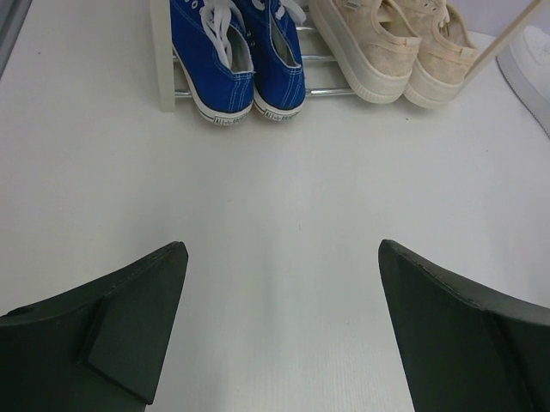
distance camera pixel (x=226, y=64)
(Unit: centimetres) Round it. about 34 cm
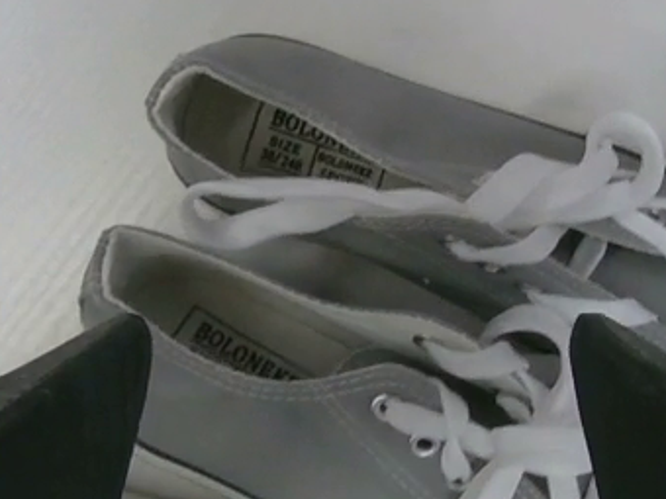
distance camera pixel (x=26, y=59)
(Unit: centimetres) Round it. about 29 cm
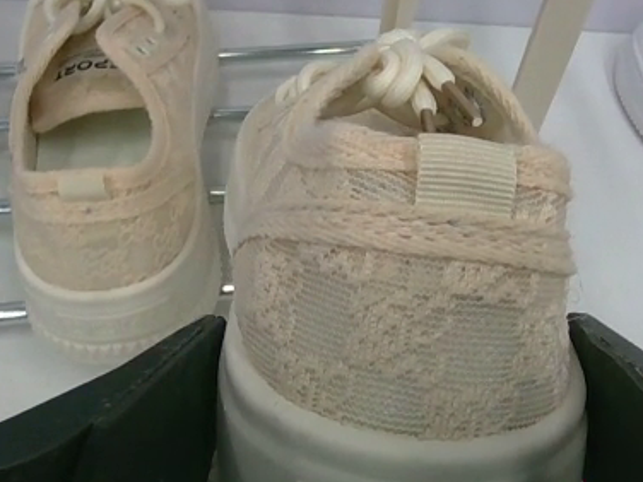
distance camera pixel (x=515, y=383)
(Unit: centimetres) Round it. about 10 cm
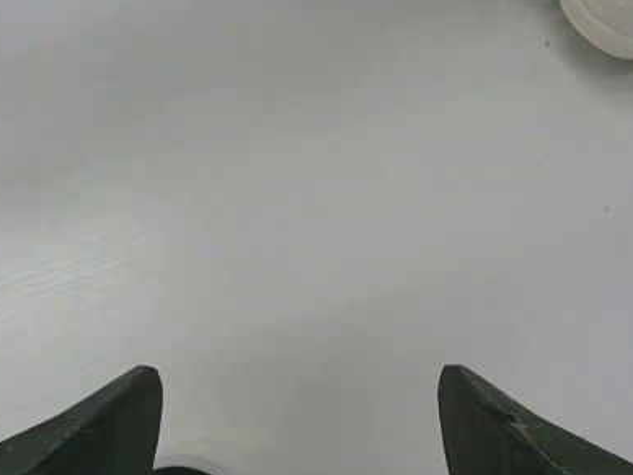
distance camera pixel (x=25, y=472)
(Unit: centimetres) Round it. about 8 cm
